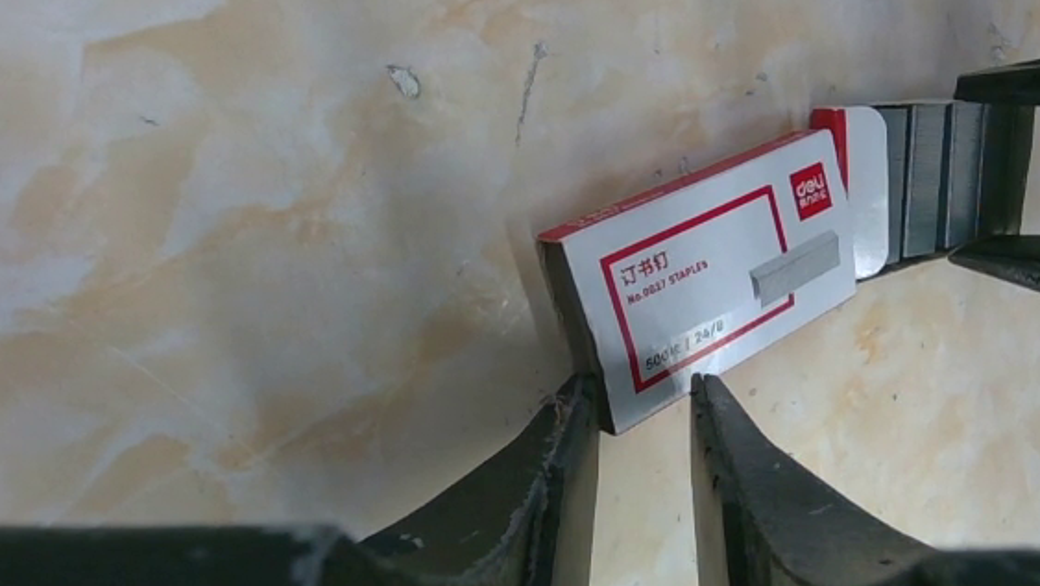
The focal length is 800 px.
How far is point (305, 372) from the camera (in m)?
0.123
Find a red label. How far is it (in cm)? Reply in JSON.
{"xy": [810, 182], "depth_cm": 16.6}
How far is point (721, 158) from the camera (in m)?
0.166
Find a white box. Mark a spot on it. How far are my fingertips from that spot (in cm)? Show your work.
Where the fingertips would meet: pixel (641, 396), depth ≈ 14.9 cm
White box: pixel (689, 272), depth ≈ 15.1 cm
Ahead = object depth - fingertip depth = 15.1 - 14.9 = 0.2 cm
Right of the fingertips ≈ 0.9 cm
Down from the fingertips ≈ -2.3 cm
Total distance = sqrt(ahead^2 + right^2 + down^2) = sqrt(0.2^2 + 0.9^2 + (-2.3)^2) = 2.5 cm
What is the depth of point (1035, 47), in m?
0.230
